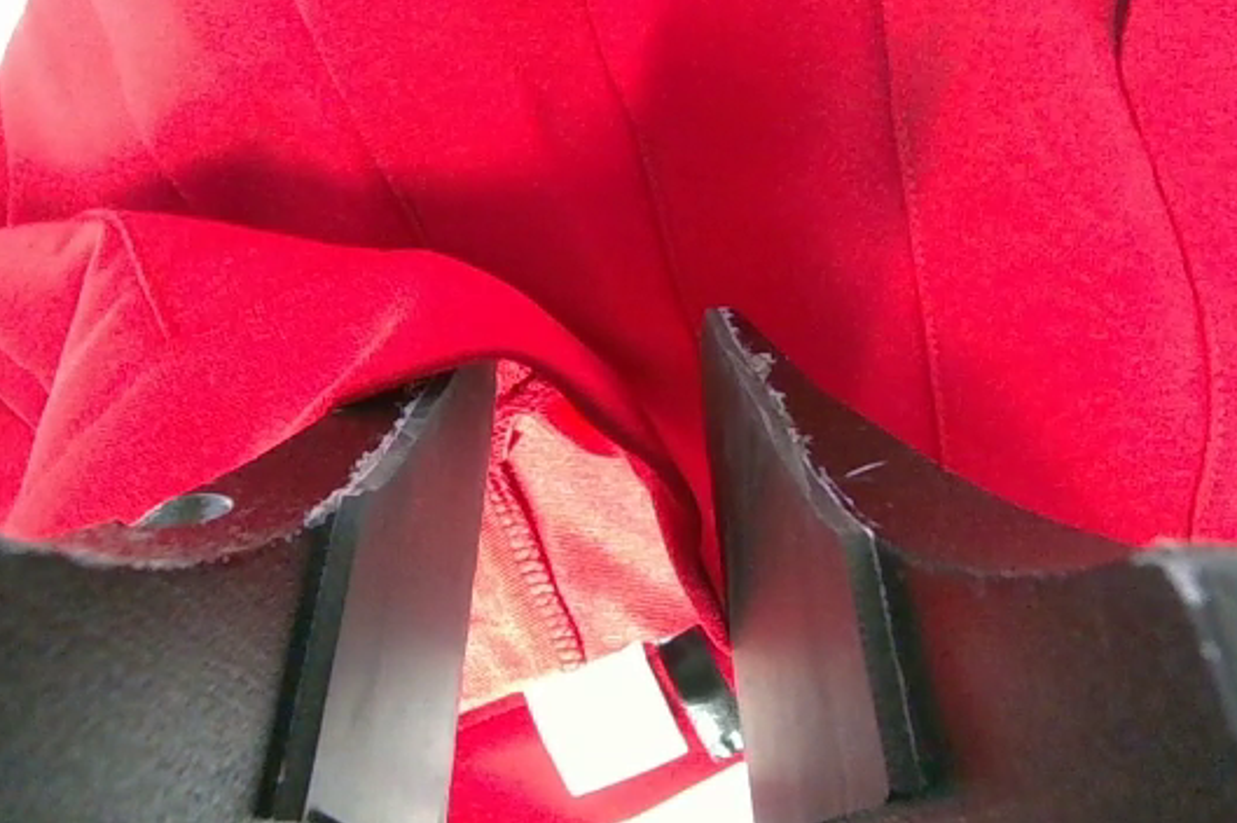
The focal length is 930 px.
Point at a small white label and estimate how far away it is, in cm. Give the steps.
Pixel: (602, 714)
Edge pixels: (546, 745), (663, 696)
Apparent size = √((663 - 546)² + (745 - 696)²) = 127 px
Physical size ≈ 3.2 cm
Distance = focal length · physical size / apparent size = 930 · 3.2 / 127 = 23.4 cm
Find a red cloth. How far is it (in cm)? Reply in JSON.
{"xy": [410, 66], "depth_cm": 18.7}
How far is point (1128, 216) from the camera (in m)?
0.158
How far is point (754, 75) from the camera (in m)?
0.169
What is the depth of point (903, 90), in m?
0.159
